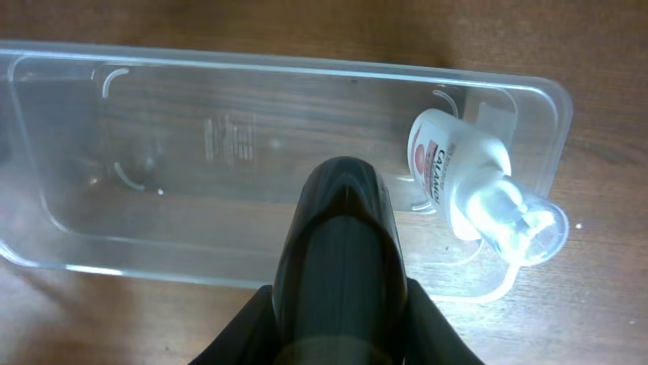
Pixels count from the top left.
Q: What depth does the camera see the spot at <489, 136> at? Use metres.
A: Close to 0.170 metres.
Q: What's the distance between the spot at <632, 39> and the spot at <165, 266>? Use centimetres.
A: 42.7 centimetres or so.
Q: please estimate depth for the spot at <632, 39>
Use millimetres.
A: It's about 234 millimetres away.
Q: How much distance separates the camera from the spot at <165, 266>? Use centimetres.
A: 32.1 centimetres.
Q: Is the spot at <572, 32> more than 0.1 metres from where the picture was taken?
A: yes
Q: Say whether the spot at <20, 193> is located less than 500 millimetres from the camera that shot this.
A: yes
